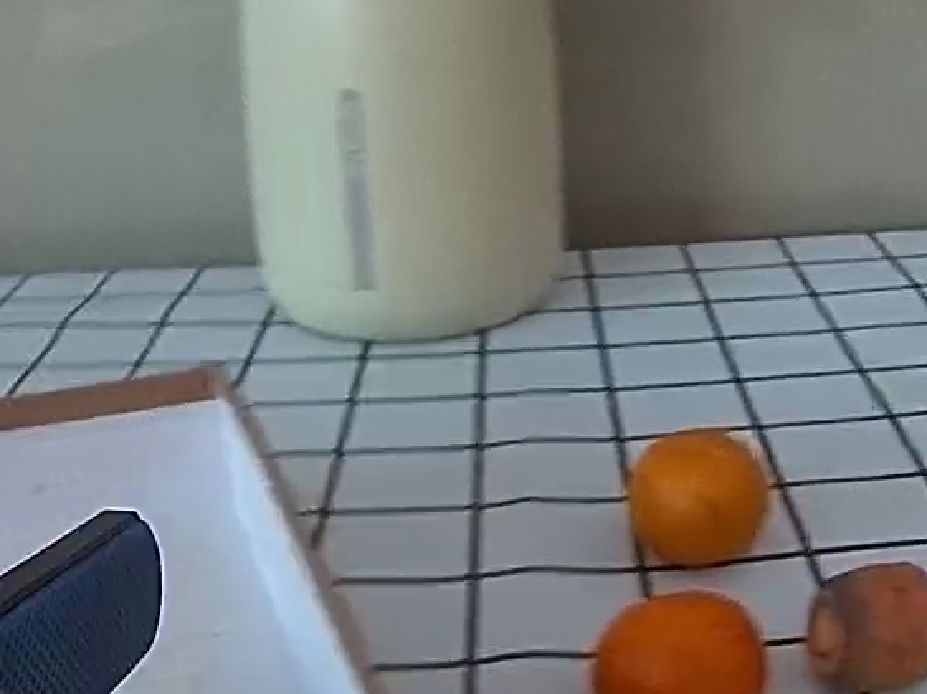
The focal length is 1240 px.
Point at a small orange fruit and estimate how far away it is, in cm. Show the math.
Location: (675, 676)
Endpoints: (592, 674), (765, 674)
Apparent size = 765 − 592 = 173 px
Physical size ≈ 3.8 cm
Depth = focal length × physical size ÷ apparent size = 1240 × 3.8 ÷ 173 = 27.2 cm
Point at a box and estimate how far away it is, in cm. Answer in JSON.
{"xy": [253, 684], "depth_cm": 28.4}
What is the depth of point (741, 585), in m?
0.327
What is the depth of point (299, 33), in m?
0.470
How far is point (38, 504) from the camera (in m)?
0.346
